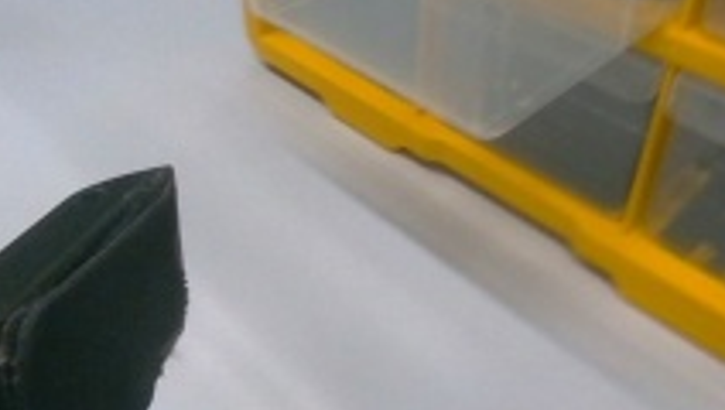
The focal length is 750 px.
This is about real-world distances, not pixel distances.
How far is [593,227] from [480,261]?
2.04 inches

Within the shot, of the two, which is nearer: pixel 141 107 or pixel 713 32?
pixel 713 32

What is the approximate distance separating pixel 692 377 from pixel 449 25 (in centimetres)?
17.7

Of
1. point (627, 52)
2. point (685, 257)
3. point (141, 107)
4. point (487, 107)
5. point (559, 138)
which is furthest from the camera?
point (141, 107)

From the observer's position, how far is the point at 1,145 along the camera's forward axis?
0.404m

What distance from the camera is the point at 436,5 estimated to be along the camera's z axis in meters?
0.193

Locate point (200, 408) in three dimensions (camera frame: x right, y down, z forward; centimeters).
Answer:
(-5.8, 7.4, 28.0)

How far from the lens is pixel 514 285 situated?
31.9 centimetres

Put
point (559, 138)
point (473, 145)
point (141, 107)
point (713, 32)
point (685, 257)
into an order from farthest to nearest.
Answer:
point (141, 107) → point (473, 145) → point (559, 138) → point (685, 257) → point (713, 32)

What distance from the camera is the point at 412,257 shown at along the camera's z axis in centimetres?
33.3

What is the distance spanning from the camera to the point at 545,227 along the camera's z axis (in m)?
0.344

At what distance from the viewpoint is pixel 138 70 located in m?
0.459

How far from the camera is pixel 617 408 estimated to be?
27.1 centimetres

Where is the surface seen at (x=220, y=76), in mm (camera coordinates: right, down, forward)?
(-84, -77, 451)

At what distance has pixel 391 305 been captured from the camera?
1.027ft

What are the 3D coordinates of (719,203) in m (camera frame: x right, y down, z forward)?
(0.134, -0.001, 0.268)

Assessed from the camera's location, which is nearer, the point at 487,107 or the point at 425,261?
the point at 487,107

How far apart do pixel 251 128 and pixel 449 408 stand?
0.659ft

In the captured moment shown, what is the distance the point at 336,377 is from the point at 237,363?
0.039 metres

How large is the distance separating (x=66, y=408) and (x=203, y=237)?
10.86 inches

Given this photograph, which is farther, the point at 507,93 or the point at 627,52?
the point at 627,52

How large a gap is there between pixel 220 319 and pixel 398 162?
0.126 m

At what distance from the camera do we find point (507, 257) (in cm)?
33.0
